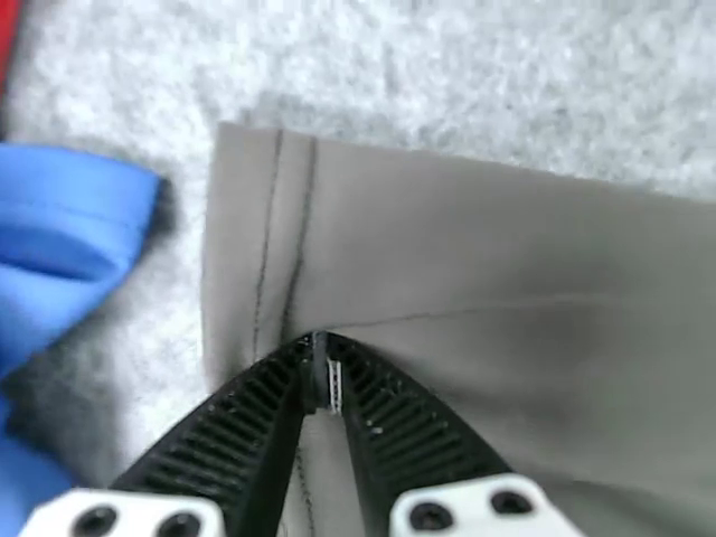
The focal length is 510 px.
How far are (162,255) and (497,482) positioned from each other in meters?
0.10

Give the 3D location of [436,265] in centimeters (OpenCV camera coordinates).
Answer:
(2.3, 0.1, 12.5)

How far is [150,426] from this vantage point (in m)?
0.15

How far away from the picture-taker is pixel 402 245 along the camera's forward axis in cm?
12.4

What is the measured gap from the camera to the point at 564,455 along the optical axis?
0.13 meters

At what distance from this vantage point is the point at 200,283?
0.436ft

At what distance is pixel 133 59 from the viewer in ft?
0.38

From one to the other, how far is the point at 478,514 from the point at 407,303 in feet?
0.20

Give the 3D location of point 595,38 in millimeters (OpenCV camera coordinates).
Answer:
(56, -50, 114)

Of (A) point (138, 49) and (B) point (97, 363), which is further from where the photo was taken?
(B) point (97, 363)

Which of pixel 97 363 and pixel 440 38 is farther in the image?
pixel 97 363

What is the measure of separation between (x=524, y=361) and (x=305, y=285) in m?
0.06

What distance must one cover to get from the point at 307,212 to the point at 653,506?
12.5 cm

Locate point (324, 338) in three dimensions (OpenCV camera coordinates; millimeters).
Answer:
(-5, 19, 128)

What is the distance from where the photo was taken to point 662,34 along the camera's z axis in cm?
11.3

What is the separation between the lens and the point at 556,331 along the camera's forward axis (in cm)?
12.7

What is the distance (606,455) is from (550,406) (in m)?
0.02

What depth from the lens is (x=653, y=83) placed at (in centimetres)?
11.6

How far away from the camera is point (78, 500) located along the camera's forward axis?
0.242 feet

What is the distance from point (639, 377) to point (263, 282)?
100 millimetres
